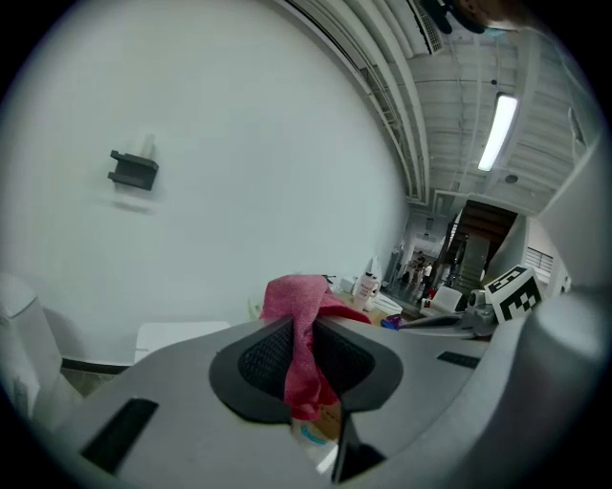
When you look at this picture and think about how far things are from the camera, which would you say is nearer, the cloth at <298, 299> or point <200, 180>?
cloth at <298, 299>
Please tell me the depth of point <374, 123> as seen from the camera. Measure in m. No need to be exact. Leave out the unit.
1.23
Which is closer to the camera if you compare point <388, 153> and point <408, 180>?
point <388, 153>
Which one is more distant from the lens: point <217, 303> or point <423, 219>?
point <423, 219>
From the camera, how far is point <209, 179> in m? No need to be exact. Leave out the unit.
0.49
I need the actual distance from point <200, 180> to the cloth at <298, 299>, not the on-screen one. Measure in m. No need to be exact. Leave out the unit.
0.62
I need the actual distance from point <388, 153> to point <209, 179>, not the on-screen one. Measure in m. No need to be exact. Leave out the unit.
2.17
